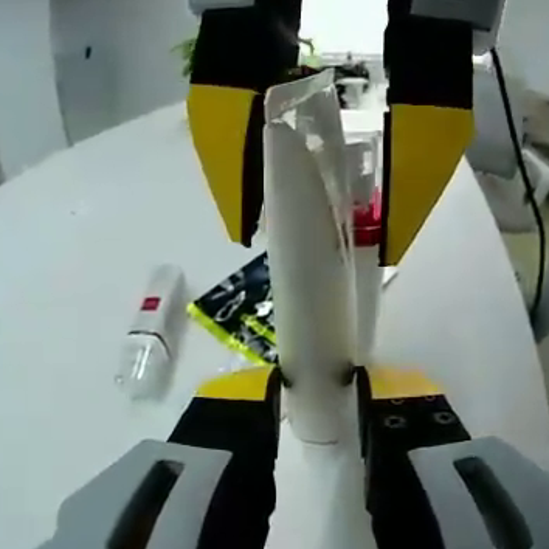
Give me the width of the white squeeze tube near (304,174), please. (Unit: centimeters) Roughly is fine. 2cm
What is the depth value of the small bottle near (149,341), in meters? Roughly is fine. 0.20m
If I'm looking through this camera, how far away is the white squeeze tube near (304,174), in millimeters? 77mm
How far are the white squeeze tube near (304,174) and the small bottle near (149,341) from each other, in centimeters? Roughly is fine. 19cm
